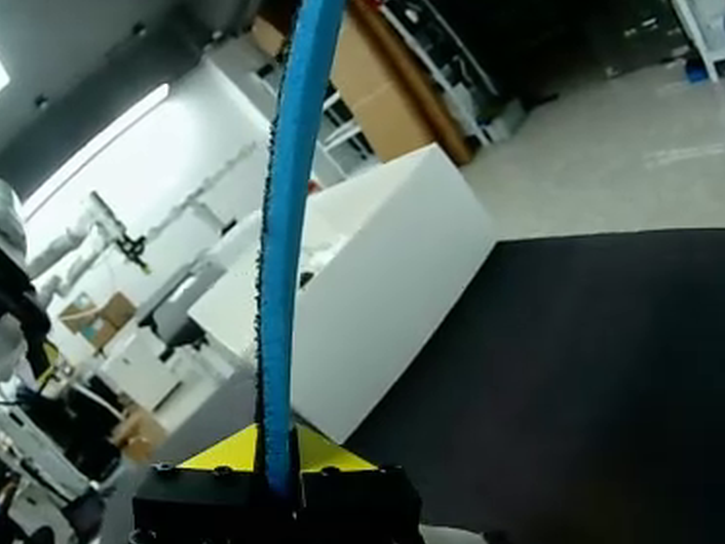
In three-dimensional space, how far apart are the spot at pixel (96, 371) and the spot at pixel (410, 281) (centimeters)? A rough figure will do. ~440 centimeters
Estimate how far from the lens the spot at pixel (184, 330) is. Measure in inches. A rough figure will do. 56 inches from the camera.
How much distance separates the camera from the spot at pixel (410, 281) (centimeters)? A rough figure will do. The depth is 41 centimeters.
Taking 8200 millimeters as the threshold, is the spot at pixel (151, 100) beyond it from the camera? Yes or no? No
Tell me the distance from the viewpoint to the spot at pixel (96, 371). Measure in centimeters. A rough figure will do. Its depth is about 362 centimeters.
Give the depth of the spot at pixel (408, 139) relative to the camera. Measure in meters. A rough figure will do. Its depth is about 3.28 meters.
